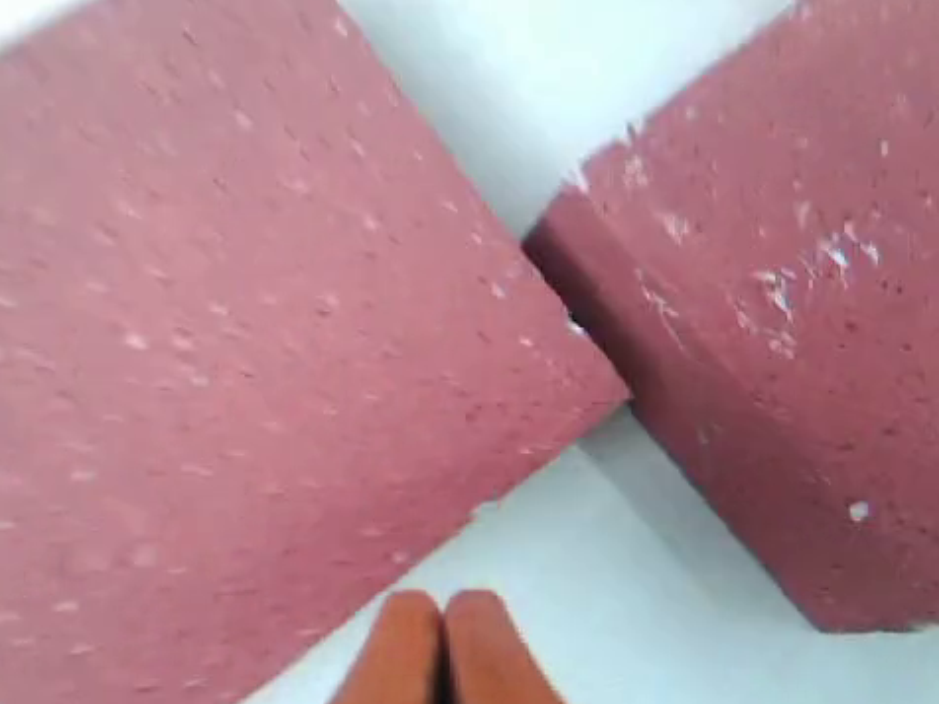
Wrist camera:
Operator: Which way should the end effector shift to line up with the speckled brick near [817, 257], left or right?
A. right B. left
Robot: A
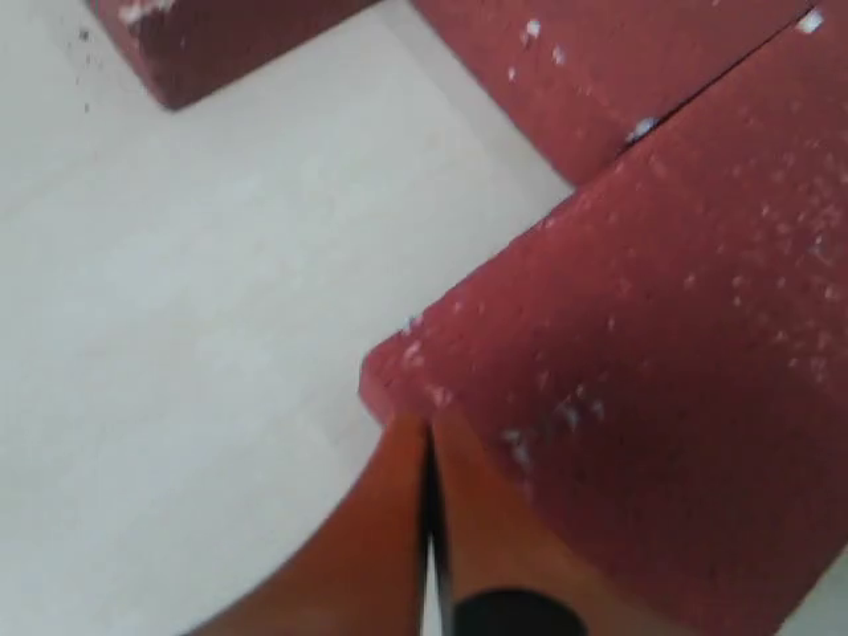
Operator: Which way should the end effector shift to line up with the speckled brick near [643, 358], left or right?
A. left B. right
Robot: B
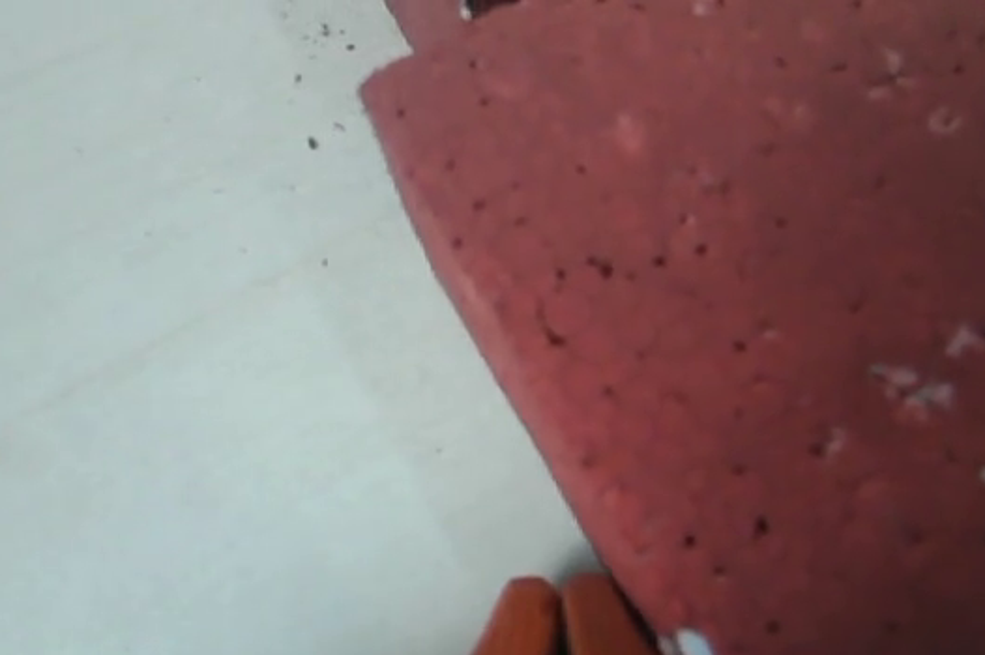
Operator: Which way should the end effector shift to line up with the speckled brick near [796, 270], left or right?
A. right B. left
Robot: A
